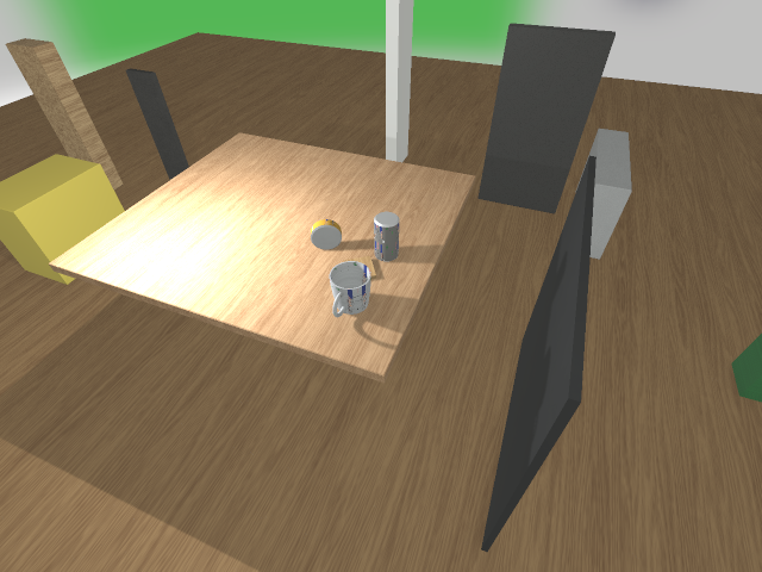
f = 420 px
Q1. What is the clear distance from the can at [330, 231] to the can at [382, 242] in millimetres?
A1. Approximately 93 mm

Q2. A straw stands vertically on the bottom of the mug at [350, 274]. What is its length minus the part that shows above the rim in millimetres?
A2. Approximately 88 mm

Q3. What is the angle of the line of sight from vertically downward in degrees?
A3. Approximately 46°

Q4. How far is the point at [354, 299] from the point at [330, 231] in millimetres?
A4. Approximately 258 mm

